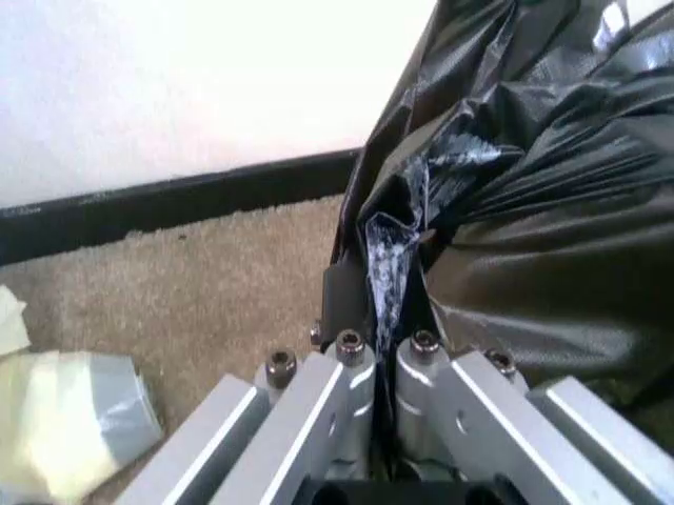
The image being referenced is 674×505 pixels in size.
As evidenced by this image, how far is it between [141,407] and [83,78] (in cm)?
23.2

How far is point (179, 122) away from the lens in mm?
362

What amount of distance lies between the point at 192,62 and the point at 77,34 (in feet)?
0.304

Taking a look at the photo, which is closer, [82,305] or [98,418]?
[98,418]

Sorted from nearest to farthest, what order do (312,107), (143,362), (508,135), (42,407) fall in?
(508,135) < (42,407) < (143,362) < (312,107)

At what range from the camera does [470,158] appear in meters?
0.132

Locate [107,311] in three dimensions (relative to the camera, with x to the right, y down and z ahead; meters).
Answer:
(-0.236, 0.044, 0.348)

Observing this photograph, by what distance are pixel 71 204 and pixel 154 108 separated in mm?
126

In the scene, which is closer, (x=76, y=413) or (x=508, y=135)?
(x=508, y=135)

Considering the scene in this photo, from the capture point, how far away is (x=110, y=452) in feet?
0.817

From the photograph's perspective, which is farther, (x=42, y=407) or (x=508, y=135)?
(x=42, y=407)

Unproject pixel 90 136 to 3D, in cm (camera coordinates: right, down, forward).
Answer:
(-24.9, -9.1, 33.9)

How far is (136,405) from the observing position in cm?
26.1

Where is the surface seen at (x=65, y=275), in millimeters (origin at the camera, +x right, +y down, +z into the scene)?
(-294, 16, 366)

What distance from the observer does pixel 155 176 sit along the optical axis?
1.266 feet

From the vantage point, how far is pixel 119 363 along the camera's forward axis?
0.910 feet

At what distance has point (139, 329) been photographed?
341 millimetres

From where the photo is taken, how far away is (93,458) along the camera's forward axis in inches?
9.56

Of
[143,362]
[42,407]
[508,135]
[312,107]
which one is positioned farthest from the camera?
[312,107]

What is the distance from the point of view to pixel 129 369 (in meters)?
0.274

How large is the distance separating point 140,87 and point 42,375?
0.685ft

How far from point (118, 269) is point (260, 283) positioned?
159 mm

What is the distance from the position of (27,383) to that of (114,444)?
2.97 inches
